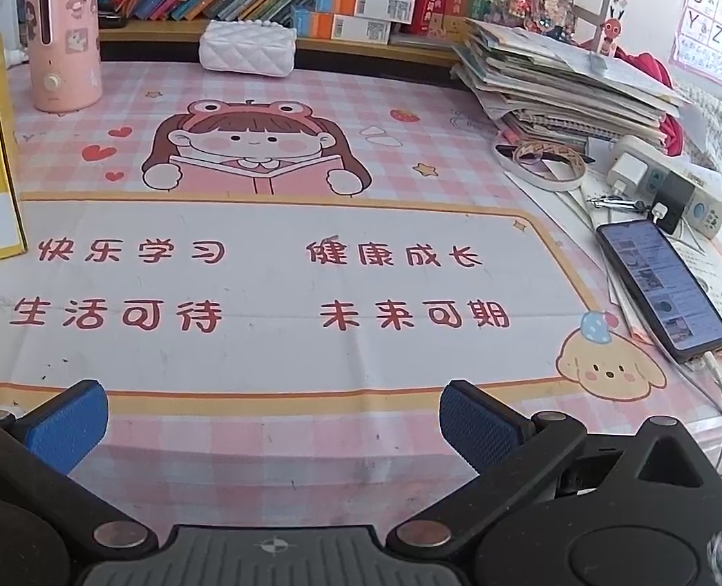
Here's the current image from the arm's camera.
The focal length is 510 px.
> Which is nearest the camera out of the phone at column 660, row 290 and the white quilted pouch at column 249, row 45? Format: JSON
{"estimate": "phone"}
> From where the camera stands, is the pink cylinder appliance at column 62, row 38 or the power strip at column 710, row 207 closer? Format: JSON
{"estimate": "pink cylinder appliance"}
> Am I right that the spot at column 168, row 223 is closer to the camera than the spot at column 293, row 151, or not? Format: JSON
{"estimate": true}
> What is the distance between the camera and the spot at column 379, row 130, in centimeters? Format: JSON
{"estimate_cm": 55.3}
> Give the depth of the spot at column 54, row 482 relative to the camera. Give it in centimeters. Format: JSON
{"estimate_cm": 6.1}
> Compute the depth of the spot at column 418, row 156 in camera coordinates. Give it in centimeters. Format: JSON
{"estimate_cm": 52.1}
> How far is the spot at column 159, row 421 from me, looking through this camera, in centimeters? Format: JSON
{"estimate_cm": 24.3}
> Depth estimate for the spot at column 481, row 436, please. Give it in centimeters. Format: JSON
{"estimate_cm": 11.1}
